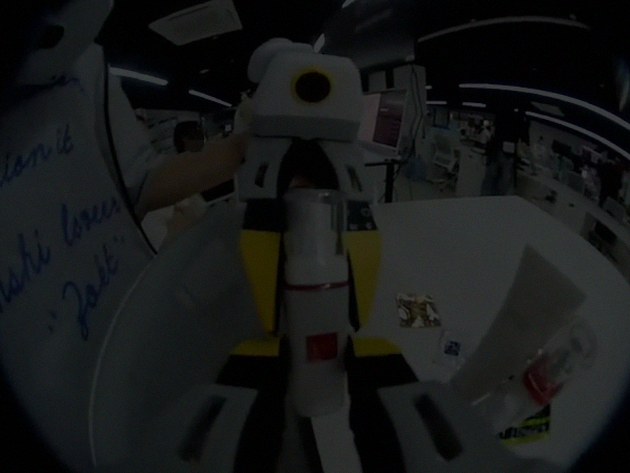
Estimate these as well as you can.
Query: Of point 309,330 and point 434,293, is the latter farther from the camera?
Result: yes
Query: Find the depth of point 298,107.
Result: 12.3 centimetres from the camera.
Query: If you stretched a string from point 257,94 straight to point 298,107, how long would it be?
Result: My estimate is 3.1 centimetres.
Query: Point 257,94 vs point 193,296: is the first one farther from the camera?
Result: no
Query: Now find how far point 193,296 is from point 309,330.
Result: Roughly 16.8 centimetres.
